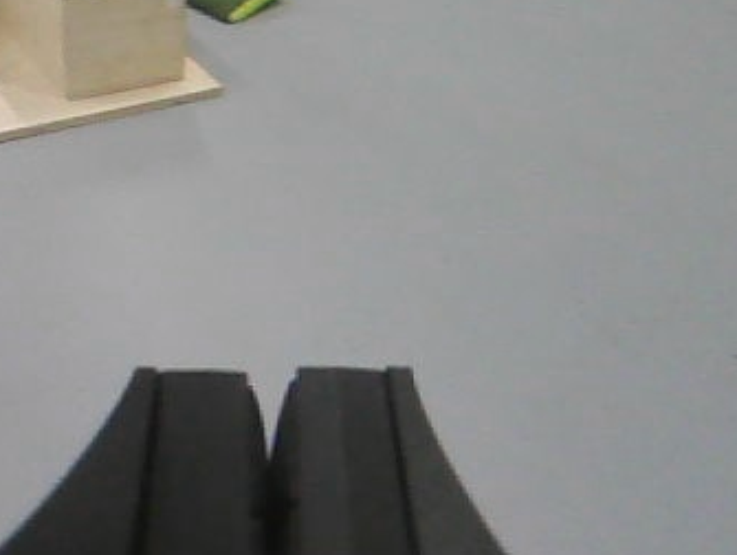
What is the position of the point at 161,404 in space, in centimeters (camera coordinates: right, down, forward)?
(-2.6, 1.6, 13.7)

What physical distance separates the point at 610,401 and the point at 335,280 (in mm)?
414

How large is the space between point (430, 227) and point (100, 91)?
26.05 inches

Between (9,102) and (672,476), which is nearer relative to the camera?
(672,476)

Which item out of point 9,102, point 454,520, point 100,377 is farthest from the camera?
point 9,102

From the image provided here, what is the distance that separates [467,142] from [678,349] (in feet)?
1.920

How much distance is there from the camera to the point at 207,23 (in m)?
2.297

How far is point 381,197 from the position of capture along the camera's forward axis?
1.818 meters

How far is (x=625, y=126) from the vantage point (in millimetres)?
2126

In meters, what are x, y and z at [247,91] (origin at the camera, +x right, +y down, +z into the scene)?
(-0.232, -0.357, 2.069)

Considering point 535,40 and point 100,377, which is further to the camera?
point 535,40

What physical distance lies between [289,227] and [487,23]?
38.74 inches

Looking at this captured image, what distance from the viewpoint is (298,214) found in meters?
1.743

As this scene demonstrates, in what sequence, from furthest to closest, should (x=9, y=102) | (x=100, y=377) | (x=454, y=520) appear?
(x=9, y=102) → (x=100, y=377) → (x=454, y=520)

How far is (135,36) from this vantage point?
6.289 feet

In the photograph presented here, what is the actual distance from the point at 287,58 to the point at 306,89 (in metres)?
0.132

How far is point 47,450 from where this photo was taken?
4.201 feet

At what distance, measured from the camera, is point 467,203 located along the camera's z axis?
6.008 ft

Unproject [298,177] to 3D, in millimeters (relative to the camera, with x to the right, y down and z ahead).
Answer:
(-118, -169, 1838)

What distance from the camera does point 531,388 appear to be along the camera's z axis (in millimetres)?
1486

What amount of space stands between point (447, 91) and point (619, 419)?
0.904 m

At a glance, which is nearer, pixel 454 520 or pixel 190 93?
pixel 454 520

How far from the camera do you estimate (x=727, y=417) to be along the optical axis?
1.499 metres
